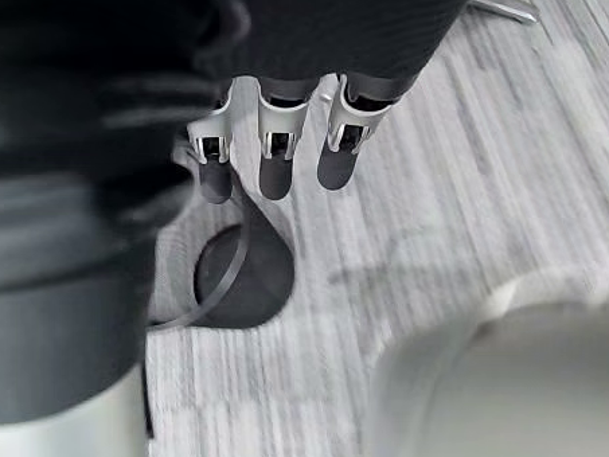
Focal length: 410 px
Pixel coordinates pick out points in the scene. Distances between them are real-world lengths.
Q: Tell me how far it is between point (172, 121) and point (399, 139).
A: About 24.8 inches.
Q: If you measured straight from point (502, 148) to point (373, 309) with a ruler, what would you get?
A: About 11.5 inches.
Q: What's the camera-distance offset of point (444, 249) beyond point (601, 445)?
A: About 17.9 inches.
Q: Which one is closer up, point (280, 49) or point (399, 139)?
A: Point (280, 49).
